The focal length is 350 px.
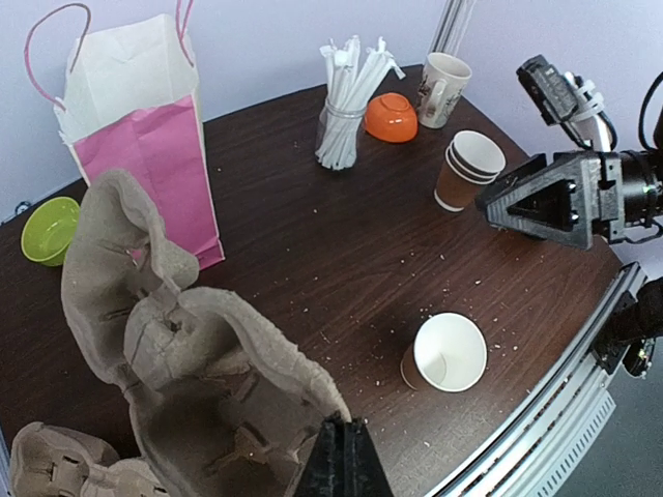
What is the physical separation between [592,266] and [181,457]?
72.0 centimetres

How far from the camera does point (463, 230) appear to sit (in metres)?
0.552

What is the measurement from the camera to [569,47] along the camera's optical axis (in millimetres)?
523

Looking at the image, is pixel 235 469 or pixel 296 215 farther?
pixel 296 215

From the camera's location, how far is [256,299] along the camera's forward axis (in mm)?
446

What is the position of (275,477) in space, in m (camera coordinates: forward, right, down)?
(0.141, -0.031, 0.104)

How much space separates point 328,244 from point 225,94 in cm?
36.8

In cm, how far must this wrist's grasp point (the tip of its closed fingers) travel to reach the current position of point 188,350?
7.6

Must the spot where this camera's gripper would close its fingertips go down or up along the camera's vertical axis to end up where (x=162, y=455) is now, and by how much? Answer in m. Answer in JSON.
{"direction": "down", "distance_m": 0.037}

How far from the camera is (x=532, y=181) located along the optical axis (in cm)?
20.5

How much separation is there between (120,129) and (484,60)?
0.827 meters

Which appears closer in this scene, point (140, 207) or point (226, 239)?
point (140, 207)

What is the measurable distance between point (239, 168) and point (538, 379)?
1.897ft

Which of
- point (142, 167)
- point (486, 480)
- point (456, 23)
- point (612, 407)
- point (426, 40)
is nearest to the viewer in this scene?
point (142, 167)

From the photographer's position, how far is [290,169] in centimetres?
56.1

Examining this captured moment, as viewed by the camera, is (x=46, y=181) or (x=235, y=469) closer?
(x=235, y=469)

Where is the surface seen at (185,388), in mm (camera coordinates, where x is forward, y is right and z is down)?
(144, -73, 61)

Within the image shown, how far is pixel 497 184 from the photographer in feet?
0.911

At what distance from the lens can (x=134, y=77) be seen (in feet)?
1.126

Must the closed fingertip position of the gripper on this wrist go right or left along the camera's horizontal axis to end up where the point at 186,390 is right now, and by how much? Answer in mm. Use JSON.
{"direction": "left", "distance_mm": 74}

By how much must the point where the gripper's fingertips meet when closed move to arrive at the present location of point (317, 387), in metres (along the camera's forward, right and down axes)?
(0.010, -0.008, -0.012)

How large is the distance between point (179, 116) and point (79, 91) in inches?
6.31

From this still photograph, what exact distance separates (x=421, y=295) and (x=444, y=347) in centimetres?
13.2

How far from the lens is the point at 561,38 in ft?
1.729

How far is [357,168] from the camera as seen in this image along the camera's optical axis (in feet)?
1.916

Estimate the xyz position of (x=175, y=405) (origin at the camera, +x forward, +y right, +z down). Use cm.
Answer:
(14.4, -8.0, 7.1)

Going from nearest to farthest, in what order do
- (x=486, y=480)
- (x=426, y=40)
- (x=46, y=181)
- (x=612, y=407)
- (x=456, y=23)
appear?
(x=486, y=480) < (x=612, y=407) < (x=46, y=181) < (x=456, y=23) < (x=426, y=40)
